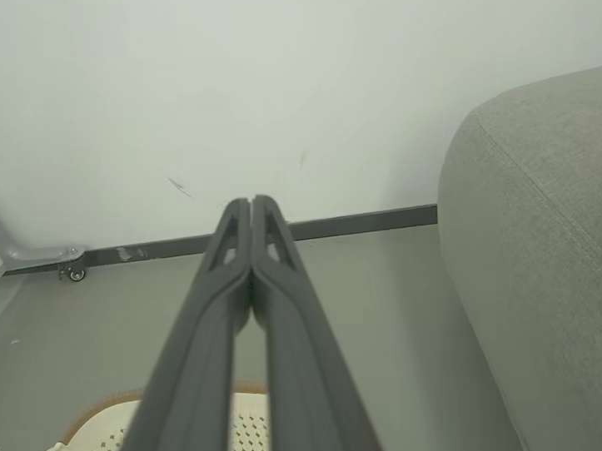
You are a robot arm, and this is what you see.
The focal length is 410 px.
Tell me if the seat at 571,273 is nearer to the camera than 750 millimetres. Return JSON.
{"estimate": true}

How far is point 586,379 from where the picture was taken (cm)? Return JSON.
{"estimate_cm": 31}

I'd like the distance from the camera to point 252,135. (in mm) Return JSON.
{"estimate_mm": 818}

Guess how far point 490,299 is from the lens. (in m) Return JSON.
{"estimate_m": 0.46}

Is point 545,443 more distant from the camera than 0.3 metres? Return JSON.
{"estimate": true}

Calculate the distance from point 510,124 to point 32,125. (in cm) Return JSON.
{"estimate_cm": 86}

